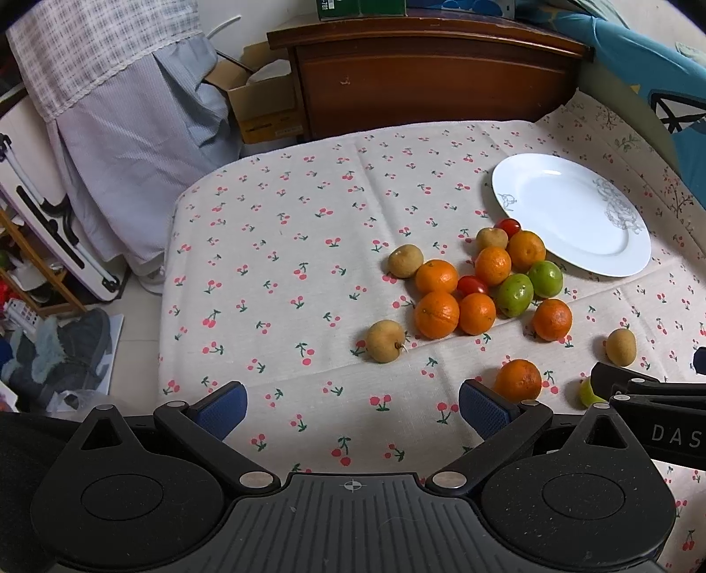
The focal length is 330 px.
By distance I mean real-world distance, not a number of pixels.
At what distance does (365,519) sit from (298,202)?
32.9cm

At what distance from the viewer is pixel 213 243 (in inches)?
12.28

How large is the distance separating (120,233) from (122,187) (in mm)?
94

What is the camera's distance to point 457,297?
246 mm

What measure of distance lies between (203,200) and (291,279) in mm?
186

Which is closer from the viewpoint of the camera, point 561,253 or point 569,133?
point 561,253

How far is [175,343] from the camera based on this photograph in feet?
0.811

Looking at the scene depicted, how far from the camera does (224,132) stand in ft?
1.836

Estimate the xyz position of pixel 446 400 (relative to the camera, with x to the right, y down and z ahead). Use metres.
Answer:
(0.061, 0.063, 0.205)

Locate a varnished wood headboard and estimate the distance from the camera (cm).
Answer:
(433,83), 39.4 cm

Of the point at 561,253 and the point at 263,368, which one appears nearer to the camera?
the point at 263,368

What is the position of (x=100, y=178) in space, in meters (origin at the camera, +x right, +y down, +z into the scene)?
(-0.466, -0.233, 0.440)

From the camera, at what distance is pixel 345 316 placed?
251 mm

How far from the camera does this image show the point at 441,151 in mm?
373

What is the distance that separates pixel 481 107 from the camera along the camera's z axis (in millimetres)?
421

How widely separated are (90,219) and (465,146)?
702 mm

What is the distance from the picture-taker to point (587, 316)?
226 millimetres

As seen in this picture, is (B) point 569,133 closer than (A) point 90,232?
Yes
